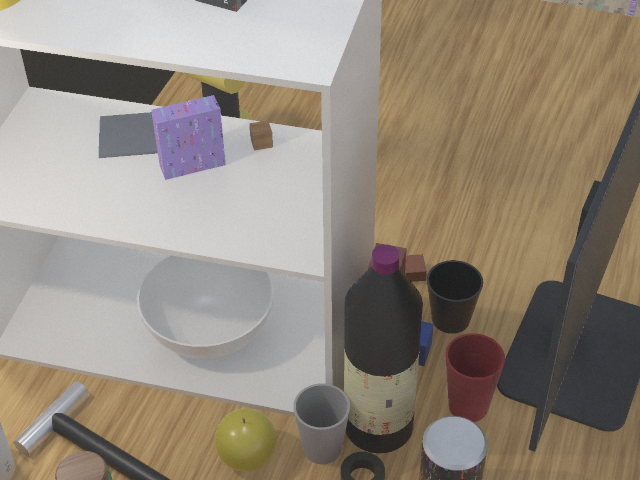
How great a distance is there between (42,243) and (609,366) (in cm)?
80.5

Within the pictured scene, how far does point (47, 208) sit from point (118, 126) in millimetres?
159

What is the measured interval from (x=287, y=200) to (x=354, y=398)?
9.82 inches

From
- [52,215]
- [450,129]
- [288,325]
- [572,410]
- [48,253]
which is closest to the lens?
[52,215]

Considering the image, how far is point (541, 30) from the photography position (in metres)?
2.039

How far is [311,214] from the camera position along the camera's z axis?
1.317 meters

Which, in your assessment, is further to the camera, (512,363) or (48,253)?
(48,253)

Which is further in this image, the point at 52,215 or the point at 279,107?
the point at 279,107

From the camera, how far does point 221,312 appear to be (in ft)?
5.107

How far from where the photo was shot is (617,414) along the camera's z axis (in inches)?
56.35

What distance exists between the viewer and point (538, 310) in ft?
5.103

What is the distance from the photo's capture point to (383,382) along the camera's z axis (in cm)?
130.4

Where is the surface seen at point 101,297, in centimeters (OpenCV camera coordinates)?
(-30.6, 8.1, 158.4)

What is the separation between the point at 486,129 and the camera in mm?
1845

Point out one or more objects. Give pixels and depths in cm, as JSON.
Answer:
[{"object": "cup", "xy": [321, 413], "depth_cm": 140.3}]

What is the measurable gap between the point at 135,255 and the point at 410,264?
0.398 m

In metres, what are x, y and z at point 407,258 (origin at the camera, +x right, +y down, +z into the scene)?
(0.125, 0.026, 1.615)

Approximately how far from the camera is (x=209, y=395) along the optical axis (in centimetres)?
146.2
